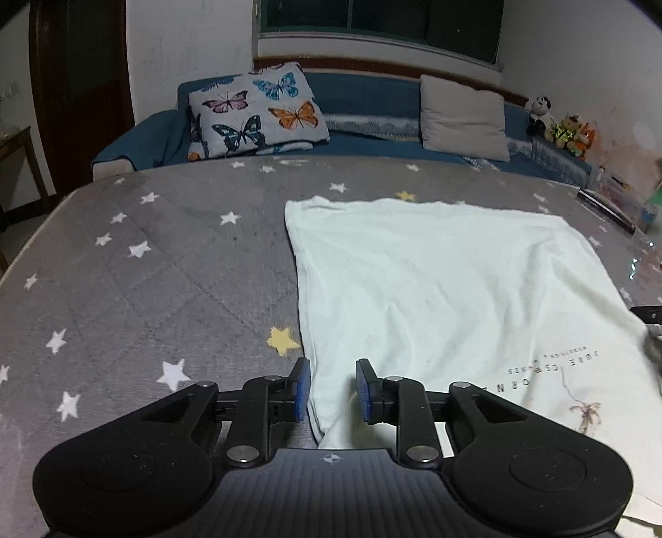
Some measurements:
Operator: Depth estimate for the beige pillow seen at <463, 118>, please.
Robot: About 144.8 cm.
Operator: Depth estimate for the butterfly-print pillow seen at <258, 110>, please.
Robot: About 119.9 cm.
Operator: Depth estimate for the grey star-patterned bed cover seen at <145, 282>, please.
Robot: About 22.7 cm.
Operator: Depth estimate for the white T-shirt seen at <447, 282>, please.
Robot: About 24.8 cm.
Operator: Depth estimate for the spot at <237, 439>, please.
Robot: About 6.8 cm.
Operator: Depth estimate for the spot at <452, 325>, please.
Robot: About 21.5 cm.
